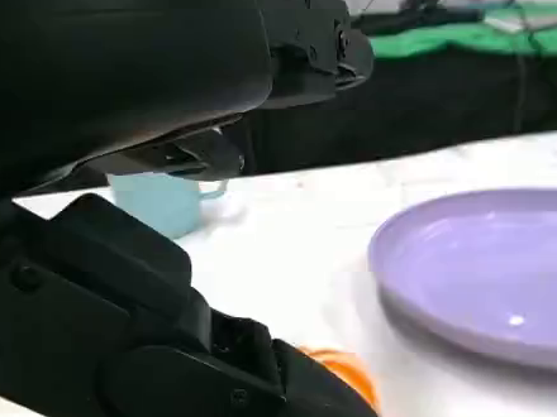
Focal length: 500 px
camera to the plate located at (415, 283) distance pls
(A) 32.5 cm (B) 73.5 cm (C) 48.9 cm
A
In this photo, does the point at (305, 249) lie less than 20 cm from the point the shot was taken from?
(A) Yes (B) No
B
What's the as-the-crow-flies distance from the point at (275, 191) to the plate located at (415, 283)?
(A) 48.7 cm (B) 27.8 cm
B
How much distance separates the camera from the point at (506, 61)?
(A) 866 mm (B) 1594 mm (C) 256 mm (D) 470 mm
A
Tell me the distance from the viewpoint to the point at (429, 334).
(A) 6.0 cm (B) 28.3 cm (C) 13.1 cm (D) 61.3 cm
B
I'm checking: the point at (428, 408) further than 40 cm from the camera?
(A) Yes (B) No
B
